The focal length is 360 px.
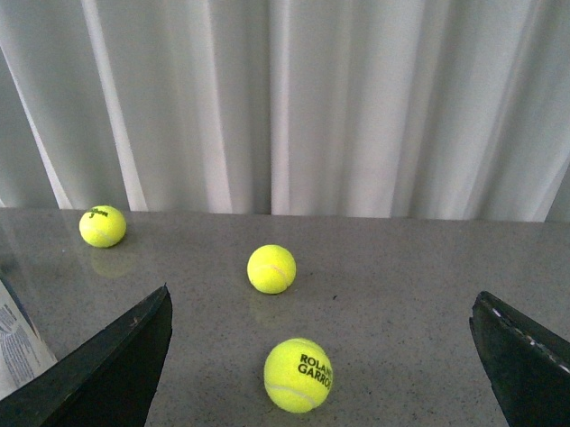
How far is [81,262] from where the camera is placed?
0.56 meters

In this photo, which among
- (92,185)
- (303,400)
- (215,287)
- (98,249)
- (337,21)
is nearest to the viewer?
(303,400)

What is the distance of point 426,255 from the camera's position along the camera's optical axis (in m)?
0.59

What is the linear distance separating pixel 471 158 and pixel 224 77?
1.456 feet

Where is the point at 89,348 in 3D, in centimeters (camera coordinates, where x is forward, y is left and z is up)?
(7.4, 4.1, -2.8)

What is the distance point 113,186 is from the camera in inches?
28.09

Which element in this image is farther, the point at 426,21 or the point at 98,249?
the point at 98,249

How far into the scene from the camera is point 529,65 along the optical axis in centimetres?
57.6

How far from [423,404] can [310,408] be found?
122 millimetres

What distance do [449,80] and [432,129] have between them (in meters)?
0.09

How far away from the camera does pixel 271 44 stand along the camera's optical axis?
0.56m

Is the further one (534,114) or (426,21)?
(534,114)

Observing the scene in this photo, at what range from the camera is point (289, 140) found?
61.5 centimetres

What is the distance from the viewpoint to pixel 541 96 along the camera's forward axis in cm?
60.0

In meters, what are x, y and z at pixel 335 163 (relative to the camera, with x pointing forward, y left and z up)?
(0.678, -0.096, 0.094)

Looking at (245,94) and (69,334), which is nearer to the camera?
(69,334)

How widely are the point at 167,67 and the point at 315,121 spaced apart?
0.26 meters

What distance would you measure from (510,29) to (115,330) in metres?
0.65

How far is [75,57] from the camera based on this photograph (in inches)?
22.90

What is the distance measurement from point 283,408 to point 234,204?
1.377 ft

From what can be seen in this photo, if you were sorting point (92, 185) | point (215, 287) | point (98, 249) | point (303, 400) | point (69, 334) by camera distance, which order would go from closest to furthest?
1. point (303, 400)
2. point (69, 334)
3. point (215, 287)
4. point (98, 249)
5. point (92, 185)

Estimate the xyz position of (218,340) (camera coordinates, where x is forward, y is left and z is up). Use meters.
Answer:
(0.429, 0.080, -0.154)

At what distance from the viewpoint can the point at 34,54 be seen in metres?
0.56
